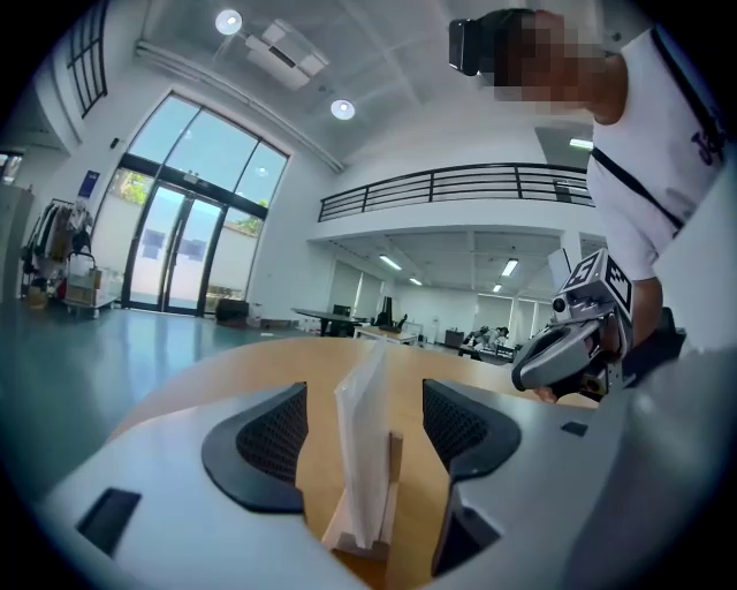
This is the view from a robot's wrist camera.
i need the depth for the surface at column 469, row 175
(a) 116 cm
(b) 219 cm
(c) 414 cm
(d) 61 cm
b
i need the depth for the surface at column 294, row 203
(a) 543 cm
(b) 832 cm
(c) 355 cm
c
i need the depth for the surface at column 245, row 198
(a) 524 cm
(b) 285 cm
(c) 965 cm
b
i need the depth for the surface at column 375, row 296
(a) 694 cm
(b) 5747 cm
(c) 1405 cm
(d) 2841 cm
a
i need the depth for the surface at column 238, row 167
(a) 137 cm
(b) 254 cm
b
i need the depth for the surface at column 278, row 202
(a) 149 cm
(b) 328 cm
b
What's the depth to the surface at column 470, row 227?
(a) 130 cm
(b) 49 cm
(c) 80 cm
(d) 212 cm
d
